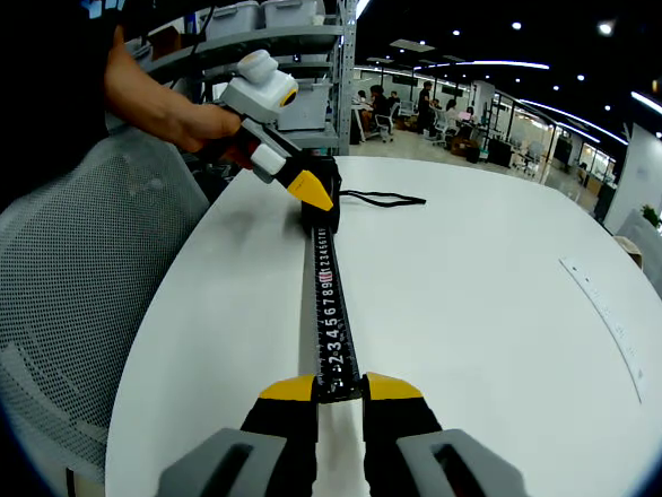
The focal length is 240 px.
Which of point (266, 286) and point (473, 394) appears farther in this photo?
point (266, 286)

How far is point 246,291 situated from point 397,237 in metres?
0.188

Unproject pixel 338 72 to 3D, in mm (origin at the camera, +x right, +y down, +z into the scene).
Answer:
(30, -1131, 1233)

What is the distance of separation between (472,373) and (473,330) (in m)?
0.044

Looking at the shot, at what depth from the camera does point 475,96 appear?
14.067 ft

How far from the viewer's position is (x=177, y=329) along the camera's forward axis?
0.176 meters

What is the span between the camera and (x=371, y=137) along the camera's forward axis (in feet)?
13.881

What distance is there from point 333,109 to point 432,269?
140.1 centimetres

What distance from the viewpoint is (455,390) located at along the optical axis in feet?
0.444

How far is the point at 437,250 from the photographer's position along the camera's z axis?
0.892 feet

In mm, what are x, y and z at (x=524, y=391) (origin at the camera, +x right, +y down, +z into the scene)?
(158, 115, 120)

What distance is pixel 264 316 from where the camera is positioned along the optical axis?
19.4 cm

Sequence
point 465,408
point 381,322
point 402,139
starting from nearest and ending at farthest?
1. point 465,408
2. point 381,322
3. point 402,139

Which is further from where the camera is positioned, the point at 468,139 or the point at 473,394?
the point at 468,139

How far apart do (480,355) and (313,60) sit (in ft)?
7.732

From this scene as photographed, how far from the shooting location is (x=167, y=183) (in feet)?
0.977

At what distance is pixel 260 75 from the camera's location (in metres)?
0.195
